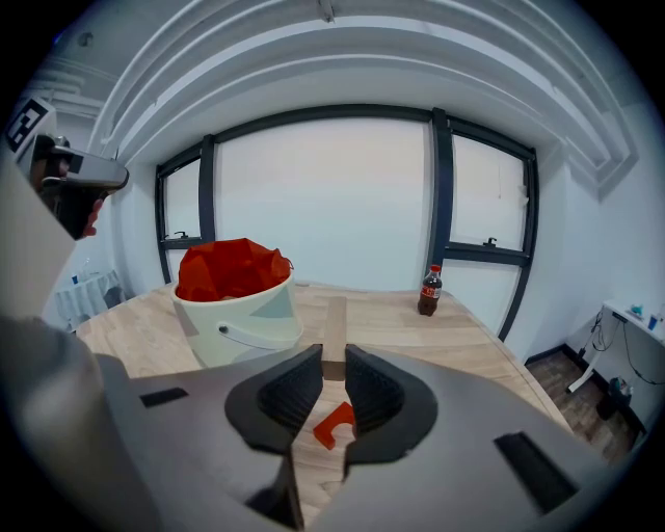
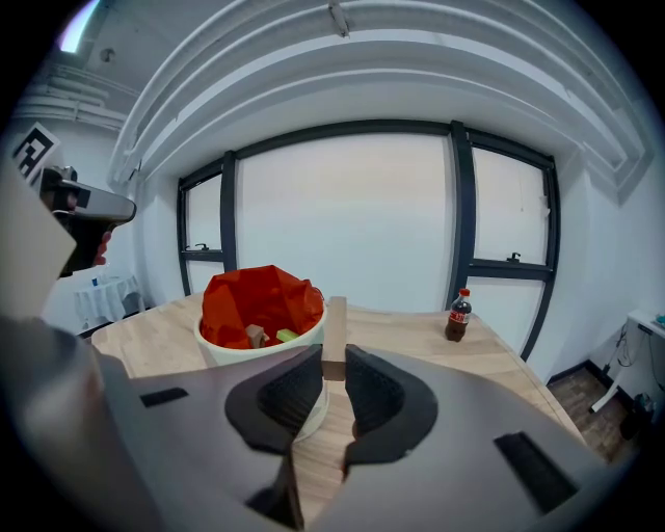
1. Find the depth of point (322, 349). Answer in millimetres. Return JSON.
{"answer_mm": 103}
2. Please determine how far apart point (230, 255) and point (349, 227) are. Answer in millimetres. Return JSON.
{"answer_mm": 998}
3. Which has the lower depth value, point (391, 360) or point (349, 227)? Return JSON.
{"answer": "point (391, 360)"}
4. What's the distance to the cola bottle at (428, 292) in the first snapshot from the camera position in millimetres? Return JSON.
{"answer_mm": 431}
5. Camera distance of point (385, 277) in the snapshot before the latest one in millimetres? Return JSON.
{"answer_mm": 1023}
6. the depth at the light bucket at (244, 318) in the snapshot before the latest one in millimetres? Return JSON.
{"answer_mm": 146}
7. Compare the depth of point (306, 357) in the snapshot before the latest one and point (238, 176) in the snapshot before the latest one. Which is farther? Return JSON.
{"answer": "point (238, 176) in the snapshot before the latest one"}
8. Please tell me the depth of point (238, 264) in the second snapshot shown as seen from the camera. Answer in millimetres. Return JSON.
{"answer_mm": 1245}
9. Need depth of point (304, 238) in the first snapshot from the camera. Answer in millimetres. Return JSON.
{"answer_mm": 1032}
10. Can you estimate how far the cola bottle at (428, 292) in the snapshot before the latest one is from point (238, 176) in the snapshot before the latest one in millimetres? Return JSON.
{"answer_mm": 1375}
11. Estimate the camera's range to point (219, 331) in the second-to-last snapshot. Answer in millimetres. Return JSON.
{"answer_mm": 133}
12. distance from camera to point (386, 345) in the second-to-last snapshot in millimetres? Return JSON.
{"answer_mm": 337}
